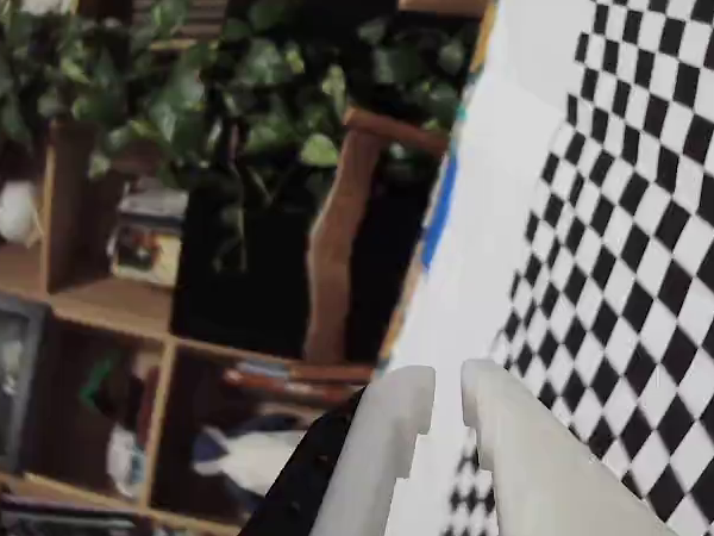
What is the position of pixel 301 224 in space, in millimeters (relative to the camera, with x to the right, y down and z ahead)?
(-91, -71, 1068)

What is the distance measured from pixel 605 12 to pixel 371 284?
2.615 feet

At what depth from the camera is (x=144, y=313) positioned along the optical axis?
54.22 inches

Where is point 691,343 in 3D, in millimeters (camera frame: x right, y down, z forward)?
(133, 30, 230)

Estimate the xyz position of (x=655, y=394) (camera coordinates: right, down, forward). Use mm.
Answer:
(125, 54, 248)

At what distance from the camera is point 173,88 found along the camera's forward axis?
935mm

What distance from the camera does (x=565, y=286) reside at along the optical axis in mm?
348

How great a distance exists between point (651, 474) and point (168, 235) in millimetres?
1174

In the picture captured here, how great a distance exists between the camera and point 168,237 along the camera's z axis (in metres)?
1.28

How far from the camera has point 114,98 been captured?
3.182 feet

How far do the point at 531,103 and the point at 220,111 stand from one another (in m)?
0.63

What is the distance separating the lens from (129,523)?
1.12 m

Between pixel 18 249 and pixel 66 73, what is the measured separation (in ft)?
2.29

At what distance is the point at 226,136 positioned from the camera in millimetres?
984

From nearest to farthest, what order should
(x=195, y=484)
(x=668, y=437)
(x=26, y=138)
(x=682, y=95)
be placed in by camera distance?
(x=668, y=437), (x=682, y=95), (x=26, y=138), (x=195, y=484)

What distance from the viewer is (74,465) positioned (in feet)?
4.66

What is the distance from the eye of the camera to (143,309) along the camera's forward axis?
4.557 feet

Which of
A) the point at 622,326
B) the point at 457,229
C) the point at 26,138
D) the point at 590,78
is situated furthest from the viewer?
the point at 26,138

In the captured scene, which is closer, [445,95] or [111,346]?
[445,95]

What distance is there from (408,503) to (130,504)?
0.90 metres

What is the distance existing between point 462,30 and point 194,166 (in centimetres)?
49.7

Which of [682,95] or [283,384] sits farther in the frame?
[283,384]

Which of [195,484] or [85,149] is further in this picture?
[195,484]
